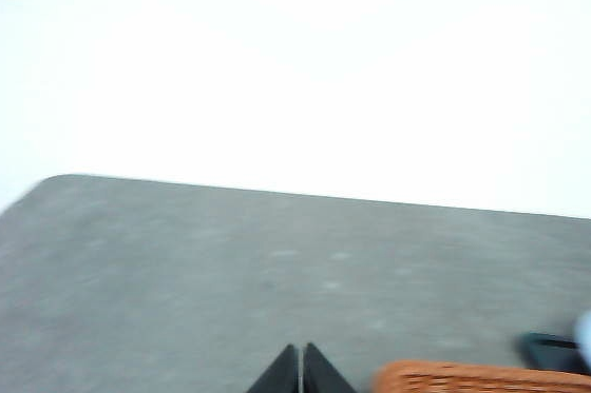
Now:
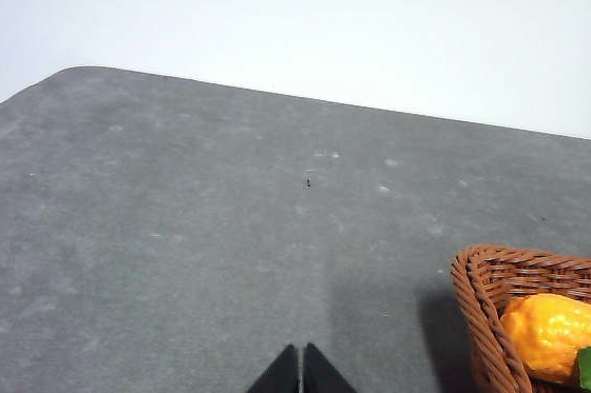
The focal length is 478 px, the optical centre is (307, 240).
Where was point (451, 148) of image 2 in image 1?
[393, 234]
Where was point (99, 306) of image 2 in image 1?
out of view
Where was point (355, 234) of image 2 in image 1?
[306, 336]
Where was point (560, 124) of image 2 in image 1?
[489, 202]
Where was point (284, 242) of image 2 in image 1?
[245, 351]
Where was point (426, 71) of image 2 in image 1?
[369, 164]
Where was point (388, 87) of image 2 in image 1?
[337, 179]
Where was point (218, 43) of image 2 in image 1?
[184, 150]
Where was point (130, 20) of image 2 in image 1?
[103, 134]
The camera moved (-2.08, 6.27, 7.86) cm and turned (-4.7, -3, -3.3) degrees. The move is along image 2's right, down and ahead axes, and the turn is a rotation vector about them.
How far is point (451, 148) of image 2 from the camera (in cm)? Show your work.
In image 1: (393, 234)
Lens distortion: small
With the camera's turn undone = (393, 234) rotated by (4.7, 3, 3.3) degrees = (421, 200)
Disparity in y = 200 - 148 = 52 px
Pixels from centre = 200 - 240 = -40 px
Depth = (focal length × move down - pixels from centre × move ahead) / disparity = (478 × 6.27 - (-40) × 7.86) / 52 = (2997.06 - (-314.4)) / 52 = 3311.46 / 52 = 63.7 cm
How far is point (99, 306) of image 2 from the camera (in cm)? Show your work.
In image 1: out of view, so can't triangulate
Depth ≈ 29.7 cm
